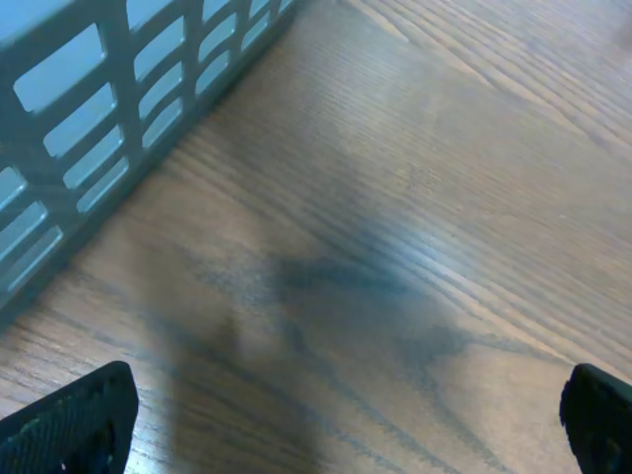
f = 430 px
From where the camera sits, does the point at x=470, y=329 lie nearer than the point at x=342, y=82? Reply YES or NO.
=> YES
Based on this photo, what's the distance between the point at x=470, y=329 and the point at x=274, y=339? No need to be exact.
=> Approximately 4 in
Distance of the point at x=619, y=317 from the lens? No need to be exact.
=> Approximately 10 in
